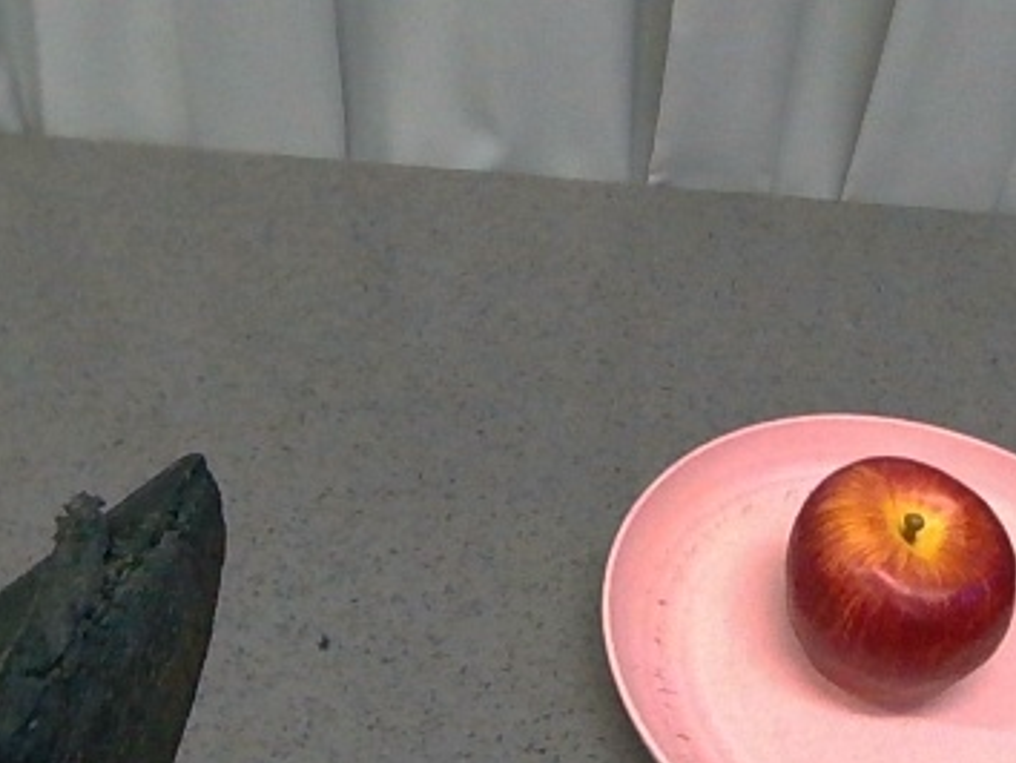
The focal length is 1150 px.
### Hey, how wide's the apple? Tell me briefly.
Just about 80 millimeters.

